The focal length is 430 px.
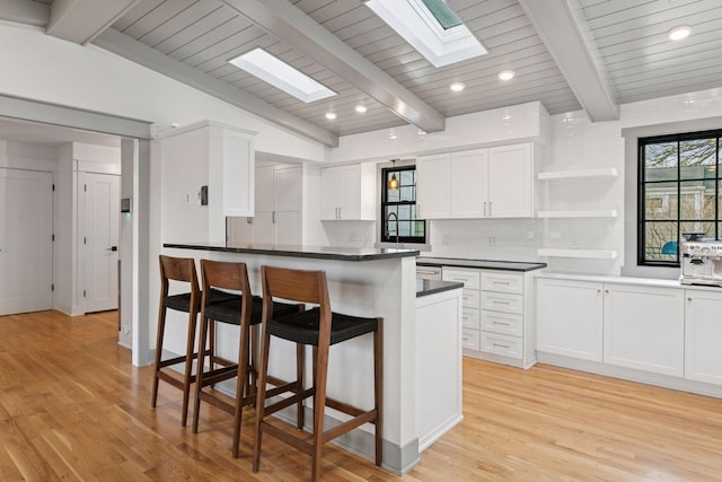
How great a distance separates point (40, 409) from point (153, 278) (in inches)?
57.8

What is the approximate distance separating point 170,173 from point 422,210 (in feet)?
9.07

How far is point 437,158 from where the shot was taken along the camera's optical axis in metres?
5.02

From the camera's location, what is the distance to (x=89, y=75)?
12.3 ft

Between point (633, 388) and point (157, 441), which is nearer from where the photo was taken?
point (157, 441)

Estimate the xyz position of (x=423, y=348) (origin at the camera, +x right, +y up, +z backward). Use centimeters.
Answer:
(37, -63, -254)

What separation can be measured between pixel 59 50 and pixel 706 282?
554 centimetres

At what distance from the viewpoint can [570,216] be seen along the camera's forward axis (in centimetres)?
422

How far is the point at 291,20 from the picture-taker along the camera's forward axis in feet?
10.0

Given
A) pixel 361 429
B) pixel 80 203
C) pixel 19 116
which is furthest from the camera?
pixel 80 203

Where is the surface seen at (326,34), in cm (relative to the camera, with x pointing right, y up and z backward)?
(-27, 161, -337)

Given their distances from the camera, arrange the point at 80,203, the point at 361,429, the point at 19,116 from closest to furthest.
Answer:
the point at 361,429, the point at 19,116, the point at 80,203

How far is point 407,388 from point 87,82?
3.67 metres

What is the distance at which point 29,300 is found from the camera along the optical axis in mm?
6484

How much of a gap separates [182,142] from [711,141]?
479 cm

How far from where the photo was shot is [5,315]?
6207 mm

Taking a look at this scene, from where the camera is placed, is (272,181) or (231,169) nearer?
(231,169)

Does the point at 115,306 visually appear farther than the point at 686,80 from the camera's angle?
Yes

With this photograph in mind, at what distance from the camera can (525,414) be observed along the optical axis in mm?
3008

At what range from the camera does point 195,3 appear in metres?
3.32

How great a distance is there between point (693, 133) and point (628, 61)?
3.55ft

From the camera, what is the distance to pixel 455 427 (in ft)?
9.21

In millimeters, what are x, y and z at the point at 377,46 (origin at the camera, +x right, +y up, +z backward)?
(135, 1599, -3562)
